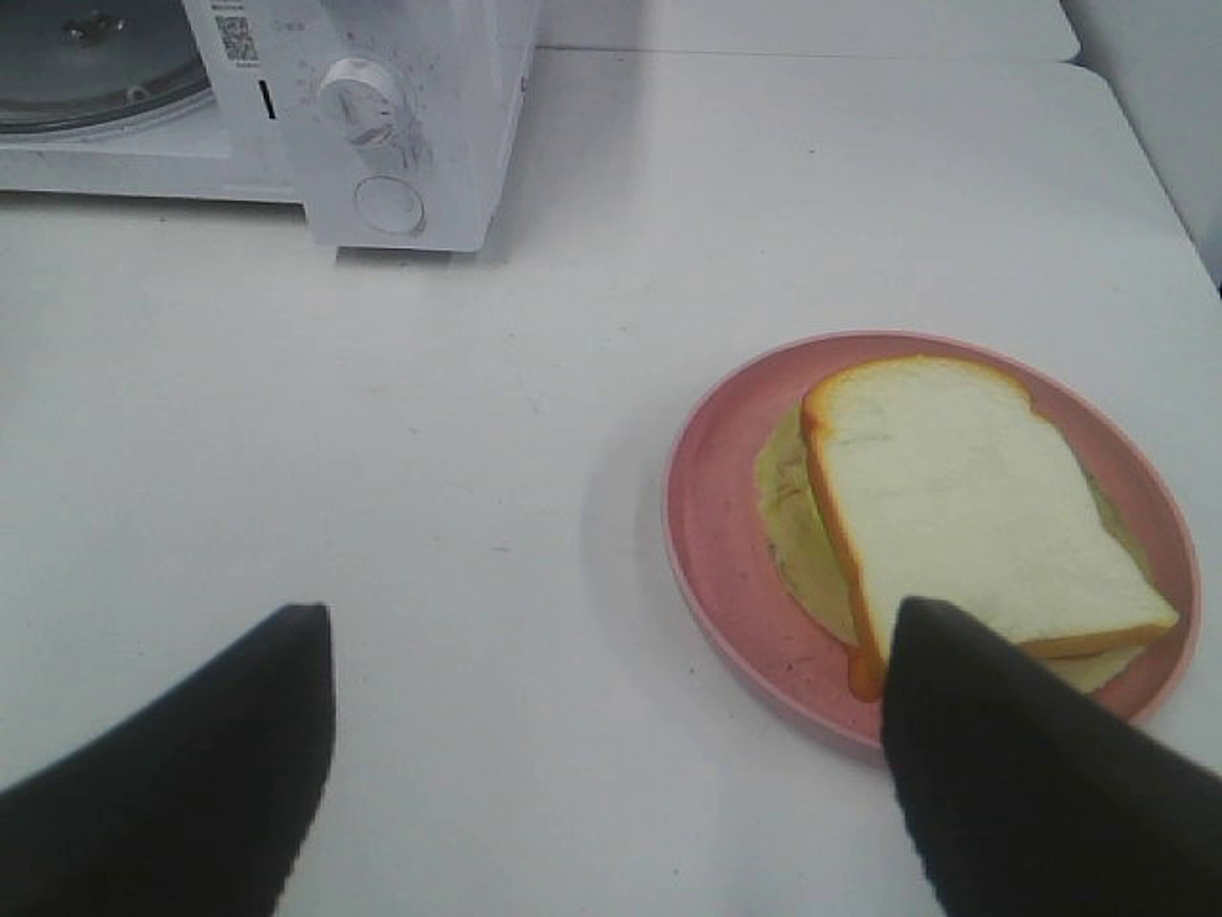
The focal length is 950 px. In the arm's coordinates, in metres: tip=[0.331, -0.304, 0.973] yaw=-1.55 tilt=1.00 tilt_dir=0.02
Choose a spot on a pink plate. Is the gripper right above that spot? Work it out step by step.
Pink plate: pixel (718, 516)
Spot straight below the gripper: below the image
Gap right in the image ~ 0.055 m
Gap up in the image ~ 0.168 m
Image right, in the arm's axes = (cos(yaw), sin(yaw)) = (cos(-1.55), sin(-1.55)) = (0.021, -1.000)
Image up, in the arm's axes = (-sin(yaw), cos(yaw)) = (1.000, 0.021)
Move = gap right * image right + gap up * image up = 0.055 * (0.021, -1.000) + 0.168 * (1.000, 0.021) = (0.169, -0.051) m
Target = tip + move = (0.331, -0.304) + (0.169, -0.051) = (0.500, -0.355) m
Length of the move = sqrt(0.169**2 + (-0.051)**2) = 0.177 m
Lined up (within 0.02 m)? 0.177 >= 0.02, so no
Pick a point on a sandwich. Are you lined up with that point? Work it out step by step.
Sandwich: pixel (972, 516)
Spot straight below the gripper: below the image
Gap right in the image ~ 0.143 m
Gap up in the image ~ 0.140 m
Image right, in the arm's axes = (cos(yaw), sin(yaw)) = (cos(-1.55), sin(-1.55)) = (0.021, -1.000)
Image up, in the arm's axes = (-sin(yaw), cos(yaw)) = (1.000, 0.021)
Move = gap right * image right + gap up * image up = 0.143 * (0.021, -1.000) + 0.140 * (1.000, 0.021) = (0.143, -0.140) m
Target = tip + move = (0.331, -0.304) + (0.143, -0.140) = (0.474, -0.444) m
Length of the move = sqrt(0.143**2 + (-0.140)**2) = 0.200 m
Lined up (within 0.02 m)? 0.200 >= 0.02, so no
